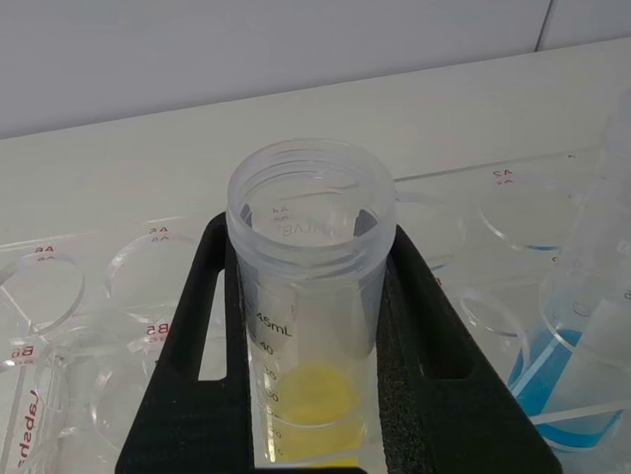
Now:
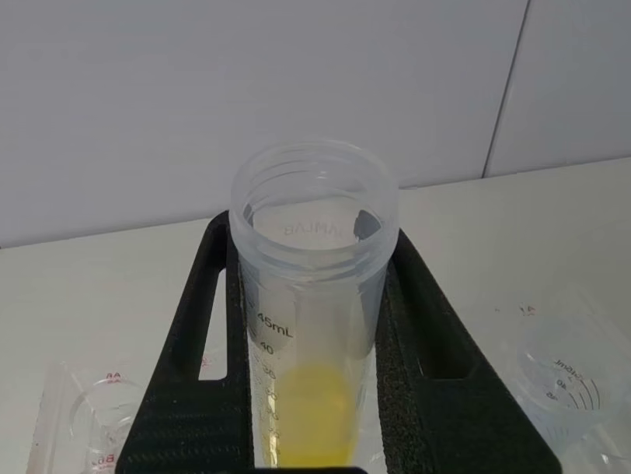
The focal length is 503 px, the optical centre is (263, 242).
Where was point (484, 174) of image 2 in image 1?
[538, 47]
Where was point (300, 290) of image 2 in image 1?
moved
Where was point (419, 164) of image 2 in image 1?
[457, 33]
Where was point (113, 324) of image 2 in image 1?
[79, 229]
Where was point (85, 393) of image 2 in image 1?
[40, 309]
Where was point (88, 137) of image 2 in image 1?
out of view
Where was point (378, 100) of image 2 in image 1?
out of view
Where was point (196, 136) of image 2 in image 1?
out of view
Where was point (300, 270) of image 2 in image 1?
moved
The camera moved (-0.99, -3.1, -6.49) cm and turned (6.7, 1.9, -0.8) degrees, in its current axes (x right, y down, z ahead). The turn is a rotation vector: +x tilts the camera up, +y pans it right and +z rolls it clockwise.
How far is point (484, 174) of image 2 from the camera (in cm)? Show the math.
In image 1: (538, 47)
Lens distortion: small
Without the rotation = (538, 47) rotated by (-6.7, -1.9, 0.8) degrees = (509, 118)
Disparity in y = 118 − 174 = -56 px
Pixels from centre = 118 − 242 = -124 px
Depth = (focal length × move down − pixels from centre × move ahead) / disparity = (503 × (-3.1) − (-124) × (-6.49)) / (-56) = (-1559.3 − 804.76) / (-56) = -2364.06 / (-56) = 42.2 cm
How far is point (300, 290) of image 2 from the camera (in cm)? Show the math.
In image 1: it moved, so can't triangulate
Estimated depth ≈ 9.7 cm
